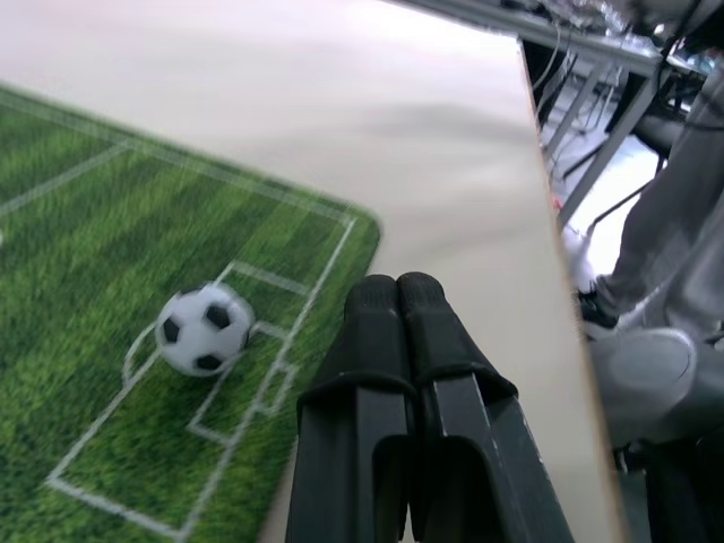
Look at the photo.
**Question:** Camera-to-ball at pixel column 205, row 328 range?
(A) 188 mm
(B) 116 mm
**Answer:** (B)

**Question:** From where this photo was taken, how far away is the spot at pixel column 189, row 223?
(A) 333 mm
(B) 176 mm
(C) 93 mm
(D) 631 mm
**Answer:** (B)

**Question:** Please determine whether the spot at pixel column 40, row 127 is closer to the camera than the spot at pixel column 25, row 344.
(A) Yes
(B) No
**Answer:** (B)

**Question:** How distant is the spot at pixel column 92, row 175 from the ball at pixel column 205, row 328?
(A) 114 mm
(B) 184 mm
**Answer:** (A)

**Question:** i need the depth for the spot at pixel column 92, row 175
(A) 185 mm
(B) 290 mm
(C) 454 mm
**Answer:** (A)

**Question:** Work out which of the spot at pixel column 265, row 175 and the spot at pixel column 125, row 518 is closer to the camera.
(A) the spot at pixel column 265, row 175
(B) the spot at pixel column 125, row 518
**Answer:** (B)

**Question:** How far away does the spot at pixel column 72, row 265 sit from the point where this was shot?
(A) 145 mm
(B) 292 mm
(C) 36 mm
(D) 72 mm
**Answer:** (A)

